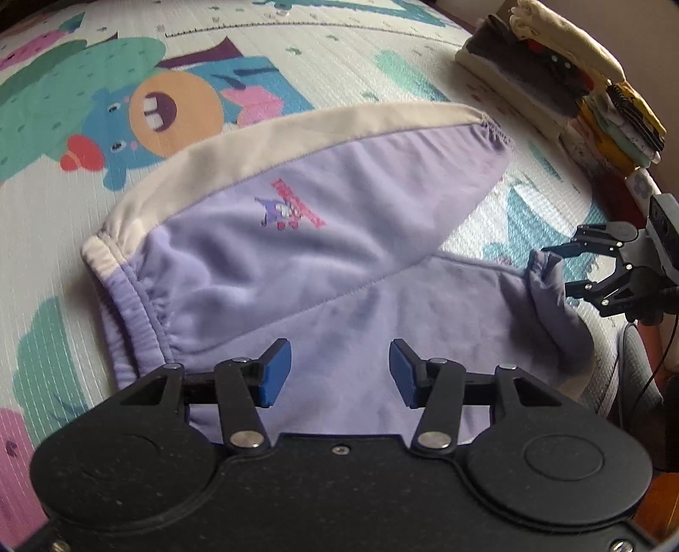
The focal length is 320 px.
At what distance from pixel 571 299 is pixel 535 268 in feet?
0.360

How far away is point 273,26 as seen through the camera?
1.335 feet

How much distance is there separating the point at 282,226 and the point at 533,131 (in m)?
0.620

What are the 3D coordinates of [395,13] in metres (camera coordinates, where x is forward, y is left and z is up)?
(0.651, -0.153, 0.744)

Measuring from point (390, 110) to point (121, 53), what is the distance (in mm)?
402

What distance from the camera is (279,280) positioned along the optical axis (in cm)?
21.3

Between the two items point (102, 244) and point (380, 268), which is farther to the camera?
point (380, 268)

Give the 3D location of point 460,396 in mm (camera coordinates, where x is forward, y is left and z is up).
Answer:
(78, -33, -33)

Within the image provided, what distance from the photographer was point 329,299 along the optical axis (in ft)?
0.735

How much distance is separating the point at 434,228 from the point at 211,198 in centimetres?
20.0

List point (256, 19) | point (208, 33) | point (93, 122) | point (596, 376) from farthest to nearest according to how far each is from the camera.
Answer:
point (256, 19) → point (208, 33) → point (596, 376) → point (93, 122)

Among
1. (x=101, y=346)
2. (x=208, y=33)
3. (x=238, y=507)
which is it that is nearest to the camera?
(x=238, y=507)

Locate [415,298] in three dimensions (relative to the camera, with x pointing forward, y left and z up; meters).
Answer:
(0.248, -0.060, -0.016)

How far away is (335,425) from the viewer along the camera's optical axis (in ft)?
0.624

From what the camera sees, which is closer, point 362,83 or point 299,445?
point 299,445

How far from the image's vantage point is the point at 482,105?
502 millimetres

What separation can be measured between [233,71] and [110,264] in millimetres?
292

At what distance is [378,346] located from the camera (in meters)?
0.223

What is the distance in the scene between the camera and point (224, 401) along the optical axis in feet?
0.246

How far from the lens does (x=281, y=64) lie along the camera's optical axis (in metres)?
0.354

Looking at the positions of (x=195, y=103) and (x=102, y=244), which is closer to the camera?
(x=102, y=244)

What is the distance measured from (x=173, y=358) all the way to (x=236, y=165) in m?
0.155

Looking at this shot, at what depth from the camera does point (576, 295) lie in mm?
263
